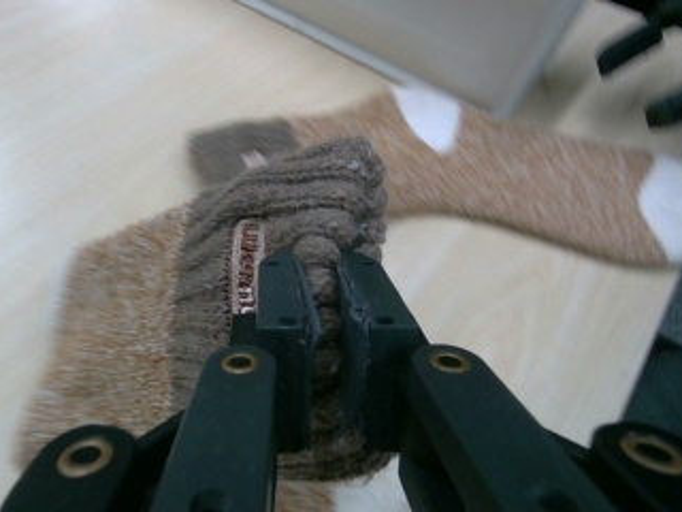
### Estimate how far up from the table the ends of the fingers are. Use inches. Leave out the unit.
4.8

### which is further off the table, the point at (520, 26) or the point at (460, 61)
point at (520, 26)

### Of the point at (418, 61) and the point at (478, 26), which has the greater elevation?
point at (478, 26)

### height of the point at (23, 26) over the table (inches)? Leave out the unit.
0.0

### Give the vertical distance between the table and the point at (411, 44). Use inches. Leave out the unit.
1.1

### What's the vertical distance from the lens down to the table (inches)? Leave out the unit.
8.6

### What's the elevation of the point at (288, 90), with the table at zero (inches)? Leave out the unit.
0.0

